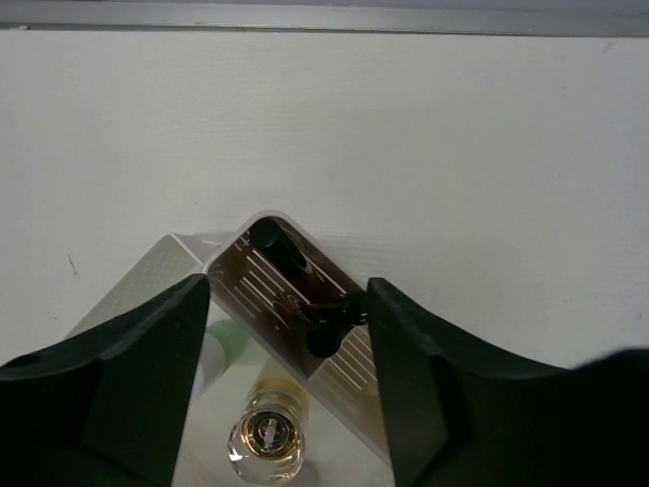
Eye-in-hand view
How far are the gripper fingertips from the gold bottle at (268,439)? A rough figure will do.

0.10 m

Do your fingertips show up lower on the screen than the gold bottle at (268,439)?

no

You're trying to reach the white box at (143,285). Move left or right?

left

